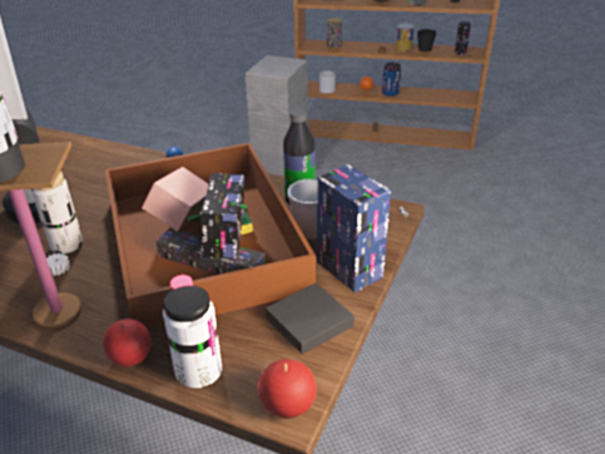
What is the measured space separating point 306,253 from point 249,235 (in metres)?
0.178

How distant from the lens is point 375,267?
3.398ft

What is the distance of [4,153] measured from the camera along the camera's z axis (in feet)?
2.581

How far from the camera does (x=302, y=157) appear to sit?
117.4cm

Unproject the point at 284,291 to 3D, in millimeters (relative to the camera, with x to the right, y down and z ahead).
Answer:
(-29, 105, 1016)

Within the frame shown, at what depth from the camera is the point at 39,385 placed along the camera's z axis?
1.888 m

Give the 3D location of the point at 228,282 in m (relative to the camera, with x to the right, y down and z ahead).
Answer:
(-0.116, 0.087, 0.966)

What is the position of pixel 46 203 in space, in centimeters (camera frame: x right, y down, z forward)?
(-44.3, -4.1, 105.4)

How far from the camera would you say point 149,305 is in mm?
939

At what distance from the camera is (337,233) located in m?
1.008

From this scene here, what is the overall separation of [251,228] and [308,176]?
15.3 cm

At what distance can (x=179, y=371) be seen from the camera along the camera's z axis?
858 millimetres

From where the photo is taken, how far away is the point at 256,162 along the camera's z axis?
4.095 feet

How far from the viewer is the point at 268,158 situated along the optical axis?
102.53 inches
